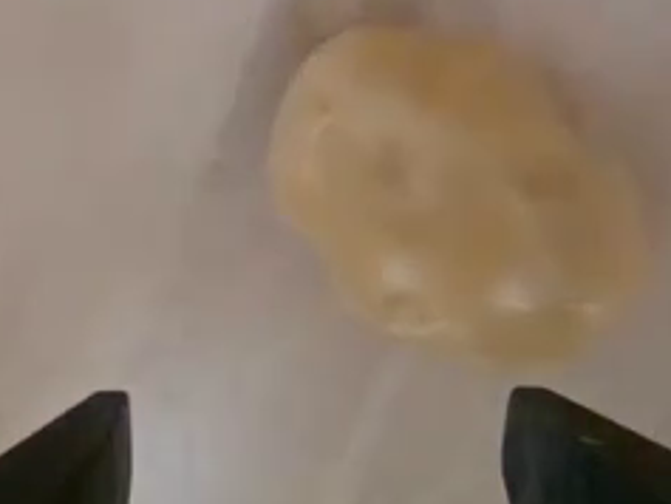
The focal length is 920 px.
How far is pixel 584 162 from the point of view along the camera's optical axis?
134 millimetres

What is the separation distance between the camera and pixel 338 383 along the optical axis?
0.578ft

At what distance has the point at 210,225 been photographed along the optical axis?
0.169 metres

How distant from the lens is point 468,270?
130 mm

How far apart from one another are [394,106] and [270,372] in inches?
2.77

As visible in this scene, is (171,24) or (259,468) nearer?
(171,24)

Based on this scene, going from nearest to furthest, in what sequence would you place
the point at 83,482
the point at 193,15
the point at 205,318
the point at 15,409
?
the point at 83,482 < the point at 193,15 < the point at 205,318 < the point at 15,409

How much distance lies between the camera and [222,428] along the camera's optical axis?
187mm

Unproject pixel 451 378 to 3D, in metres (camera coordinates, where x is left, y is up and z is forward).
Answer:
(-0.020, -0.023, 0.170)

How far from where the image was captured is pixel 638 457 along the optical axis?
0.085m

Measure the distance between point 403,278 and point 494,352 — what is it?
0.019 metres

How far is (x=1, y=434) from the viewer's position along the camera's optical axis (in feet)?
0.666

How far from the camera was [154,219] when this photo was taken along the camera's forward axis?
0.172 m

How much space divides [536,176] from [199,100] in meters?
0.062

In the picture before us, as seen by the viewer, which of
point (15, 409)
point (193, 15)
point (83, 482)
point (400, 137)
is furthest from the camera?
point (15, 409)

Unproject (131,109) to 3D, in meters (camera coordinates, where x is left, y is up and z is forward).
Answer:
(0.037, 0.026, 0.164)

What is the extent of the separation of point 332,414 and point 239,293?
3.0 cm

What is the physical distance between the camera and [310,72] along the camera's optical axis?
0.137 meters

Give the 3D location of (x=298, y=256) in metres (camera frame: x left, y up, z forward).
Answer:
(0.007, -0.001, 0.168)

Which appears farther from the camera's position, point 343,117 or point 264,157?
point 264,157

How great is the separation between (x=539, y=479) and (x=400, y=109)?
60mm

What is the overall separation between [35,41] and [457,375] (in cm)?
9.8

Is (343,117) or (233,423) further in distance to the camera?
(233,423)
